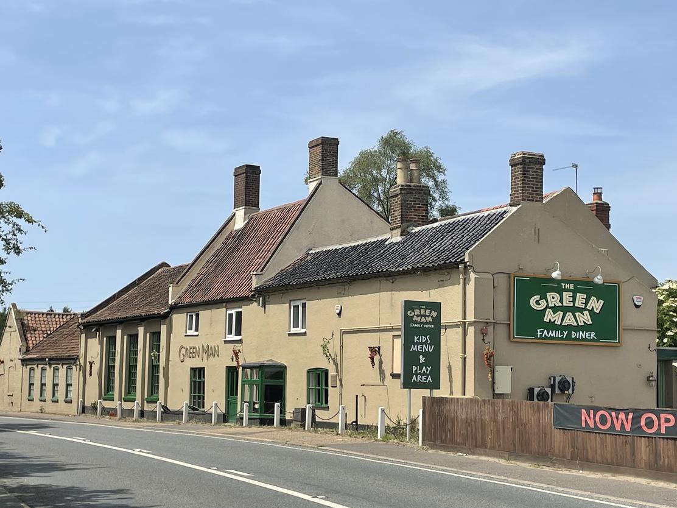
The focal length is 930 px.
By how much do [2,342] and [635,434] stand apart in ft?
157

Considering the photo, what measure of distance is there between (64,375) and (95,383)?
436 cm

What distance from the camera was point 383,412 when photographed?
25.5 metres

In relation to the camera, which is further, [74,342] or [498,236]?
[74,342]

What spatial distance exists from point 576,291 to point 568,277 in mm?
454

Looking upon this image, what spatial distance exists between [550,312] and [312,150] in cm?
1465

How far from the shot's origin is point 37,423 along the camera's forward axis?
110ft

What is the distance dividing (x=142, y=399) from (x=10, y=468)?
2425 centimetres

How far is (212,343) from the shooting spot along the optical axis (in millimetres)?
36719

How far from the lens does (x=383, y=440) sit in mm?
24953

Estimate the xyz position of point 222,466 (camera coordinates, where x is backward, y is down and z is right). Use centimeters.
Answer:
(-1731, 396, -216)

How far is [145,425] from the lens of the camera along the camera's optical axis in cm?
3325

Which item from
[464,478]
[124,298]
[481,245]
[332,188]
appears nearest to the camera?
[464,478]

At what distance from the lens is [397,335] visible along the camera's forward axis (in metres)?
27.6

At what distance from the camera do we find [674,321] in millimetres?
36688

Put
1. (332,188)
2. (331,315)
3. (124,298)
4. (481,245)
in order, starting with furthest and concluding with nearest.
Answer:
1. (124,298)
2. (332,188)
3. (331,315)
4. (481,245)

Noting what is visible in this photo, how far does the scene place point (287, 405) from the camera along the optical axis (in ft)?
107

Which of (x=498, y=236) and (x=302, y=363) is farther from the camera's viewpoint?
(x=302, y=363)

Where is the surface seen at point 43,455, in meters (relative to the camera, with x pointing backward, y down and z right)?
(-19.66, 4.25, -6.23)

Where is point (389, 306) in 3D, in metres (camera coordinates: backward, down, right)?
(-27.98, 1.58, 1.53)

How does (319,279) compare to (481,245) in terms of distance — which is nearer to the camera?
(481,245)

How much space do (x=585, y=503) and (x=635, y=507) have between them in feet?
2.30

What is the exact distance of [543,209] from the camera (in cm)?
2675
